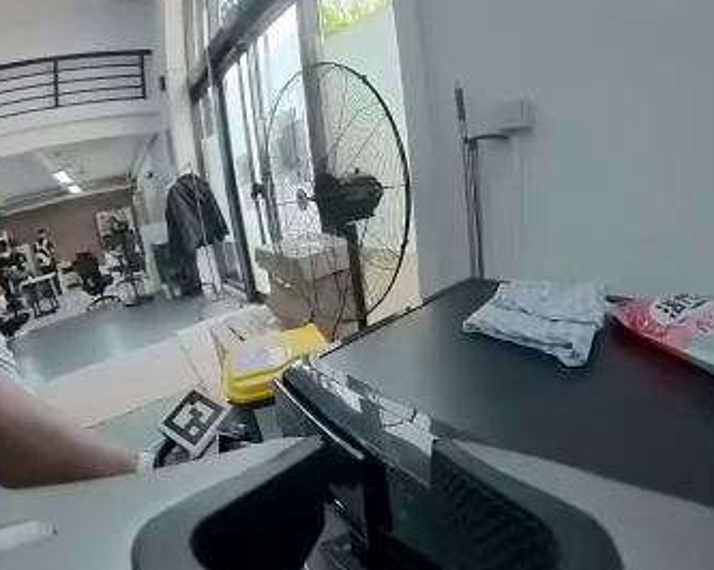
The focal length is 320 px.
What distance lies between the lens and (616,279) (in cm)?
63.8

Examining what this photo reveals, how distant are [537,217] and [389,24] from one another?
1.156 meters

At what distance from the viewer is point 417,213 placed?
105.2 cm

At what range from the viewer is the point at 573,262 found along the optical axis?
713 millimetres

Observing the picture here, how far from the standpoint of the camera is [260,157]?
2301 millimetres

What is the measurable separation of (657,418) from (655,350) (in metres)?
0.135

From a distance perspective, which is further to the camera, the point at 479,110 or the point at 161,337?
the point at 161,337

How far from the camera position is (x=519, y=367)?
0.333 m

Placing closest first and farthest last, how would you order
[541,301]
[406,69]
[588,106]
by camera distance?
[541,301] < [588,106] < [406,69]

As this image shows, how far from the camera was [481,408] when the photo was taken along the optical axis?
283mm

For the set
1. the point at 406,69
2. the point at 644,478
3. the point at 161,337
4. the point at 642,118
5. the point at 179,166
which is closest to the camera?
the point at 644,478

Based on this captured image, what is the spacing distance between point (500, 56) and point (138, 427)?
2.318 meters

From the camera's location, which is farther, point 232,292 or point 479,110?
point 232,292

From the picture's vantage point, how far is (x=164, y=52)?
282.4 cm

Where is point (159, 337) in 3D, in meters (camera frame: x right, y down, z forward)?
(-1.793, 0.477, 2.712)

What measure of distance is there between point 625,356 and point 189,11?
443.6 cm

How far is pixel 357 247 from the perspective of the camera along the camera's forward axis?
1045 millimetres

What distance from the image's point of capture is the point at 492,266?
0.899 m

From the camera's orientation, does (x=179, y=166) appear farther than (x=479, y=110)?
Yes

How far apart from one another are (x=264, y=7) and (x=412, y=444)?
2.595 meters

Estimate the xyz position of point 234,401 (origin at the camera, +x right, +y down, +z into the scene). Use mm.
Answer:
(-374, 355, 935)

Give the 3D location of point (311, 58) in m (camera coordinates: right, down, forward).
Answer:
(-0.269, -1.275, 1.611)

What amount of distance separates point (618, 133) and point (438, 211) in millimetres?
547
